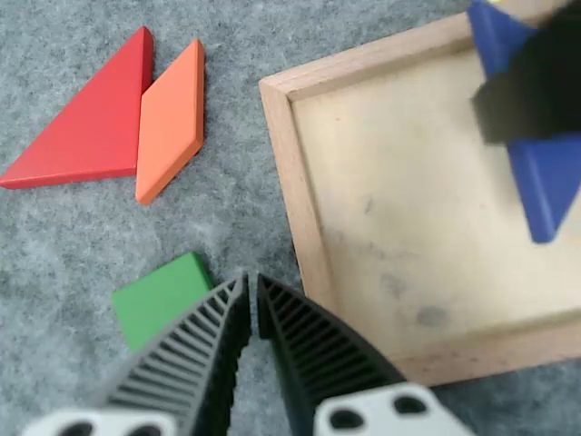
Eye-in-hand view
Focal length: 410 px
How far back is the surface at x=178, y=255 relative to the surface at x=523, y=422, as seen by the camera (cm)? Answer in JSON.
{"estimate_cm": 3.0}
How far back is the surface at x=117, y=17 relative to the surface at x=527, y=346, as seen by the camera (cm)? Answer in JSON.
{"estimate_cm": 5.9}
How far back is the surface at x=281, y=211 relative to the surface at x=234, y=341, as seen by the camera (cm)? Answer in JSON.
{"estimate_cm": 4.8}
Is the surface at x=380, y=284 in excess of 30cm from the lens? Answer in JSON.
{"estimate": false}
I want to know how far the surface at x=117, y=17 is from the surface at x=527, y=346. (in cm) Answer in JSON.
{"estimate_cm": 20.6}
